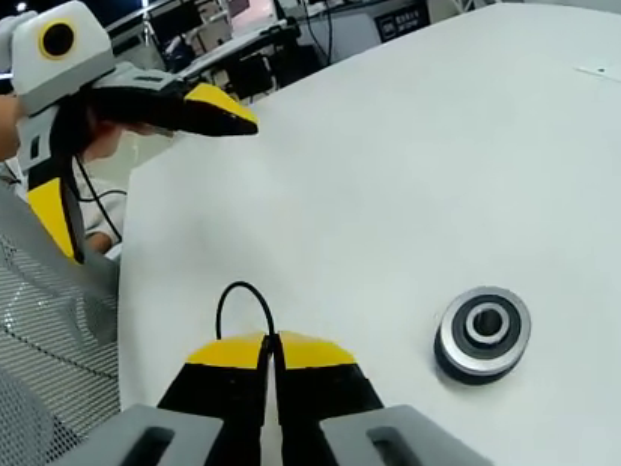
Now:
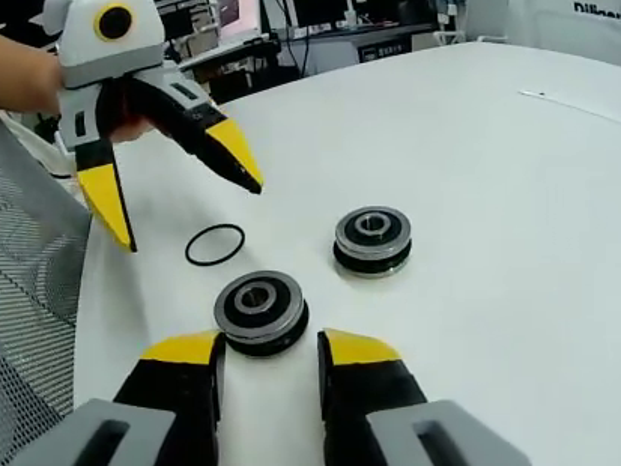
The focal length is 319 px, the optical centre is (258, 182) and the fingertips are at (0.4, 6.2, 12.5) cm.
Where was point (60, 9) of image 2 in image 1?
[5, 45]
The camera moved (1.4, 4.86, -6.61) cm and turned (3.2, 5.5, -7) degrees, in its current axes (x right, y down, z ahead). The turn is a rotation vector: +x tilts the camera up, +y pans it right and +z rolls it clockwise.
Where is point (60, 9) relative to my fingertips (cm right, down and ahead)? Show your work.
In image 1: (5, 45)
Lens distortion: large, but it mostly cancels out here
With the camera's turn undone = (5, 45) rotated by (-3.2, -5.5, 7) degrees = (-22, 22)
Disparity in x = -22 - 60 = -82 px
Pixels from centre = -22 - 258 = -280 px
Depth = (focal length · move right - pixels from centre · move ahead) / disparity = (319 · 1.4 - (-280) · (-6.61)) / (-82) = (446.6 - 1850.8) / (-82) = -1404.2 / (-82) = 17.1 cm
Right of the camera ≈ -14.1 cm
Down from the camera ≈ -12.3 cm
From the fingertips = (right, down, depth) - fingertips = (-14.1, -12.3, 17.1) - (0.4, 6.2, 12.5) = (-14.5, -18.5, 4.6) cm
Would closing now pinch that exact spot? no
